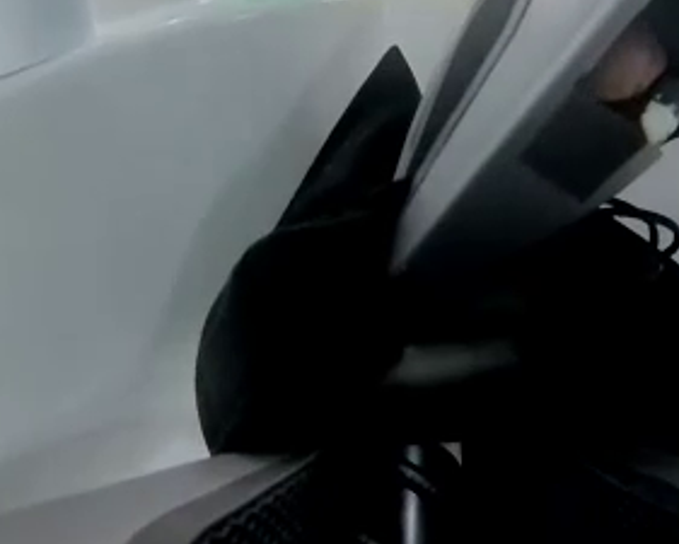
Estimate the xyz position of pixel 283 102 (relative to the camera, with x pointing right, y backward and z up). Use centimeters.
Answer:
(-3.4, -19.5, 9.2)

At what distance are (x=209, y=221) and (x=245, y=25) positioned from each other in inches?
3.80

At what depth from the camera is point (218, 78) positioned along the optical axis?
6.40 inches

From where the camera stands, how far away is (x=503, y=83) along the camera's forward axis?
2.18 inches

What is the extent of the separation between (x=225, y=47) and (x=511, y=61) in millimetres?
151

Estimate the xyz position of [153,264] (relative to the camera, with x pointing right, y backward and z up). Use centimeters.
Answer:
(-8.4, -16.5, 0.3)

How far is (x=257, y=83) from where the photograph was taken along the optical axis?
179 mm

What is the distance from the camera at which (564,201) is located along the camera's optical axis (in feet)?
0.19

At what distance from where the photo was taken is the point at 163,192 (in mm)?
160

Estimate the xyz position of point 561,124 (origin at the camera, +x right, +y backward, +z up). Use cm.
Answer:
(3.5, -4.8, 2.4)

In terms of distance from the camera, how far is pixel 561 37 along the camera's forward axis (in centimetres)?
4.1

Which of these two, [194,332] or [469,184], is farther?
[194,332]

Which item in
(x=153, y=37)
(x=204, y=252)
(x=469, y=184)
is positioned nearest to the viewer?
(x=469, y=184)

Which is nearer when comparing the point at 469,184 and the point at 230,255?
the point at 469,184

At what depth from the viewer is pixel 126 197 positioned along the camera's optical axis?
0.487 ft

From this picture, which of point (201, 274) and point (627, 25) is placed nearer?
point (627, 25)

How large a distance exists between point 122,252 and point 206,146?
0.06 metres

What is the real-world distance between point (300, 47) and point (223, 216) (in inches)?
4.03

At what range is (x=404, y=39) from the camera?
0.704 feet

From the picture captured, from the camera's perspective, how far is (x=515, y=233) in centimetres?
6.9

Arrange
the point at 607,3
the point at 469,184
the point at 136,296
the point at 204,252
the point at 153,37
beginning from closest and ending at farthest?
1. the point at 607,3
2. the point at 469,184
3. the point at 153,37
4. the point at 136,296
5. the point at 204,252

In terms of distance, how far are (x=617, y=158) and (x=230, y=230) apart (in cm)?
17.8

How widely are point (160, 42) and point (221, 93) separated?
1.44 inches
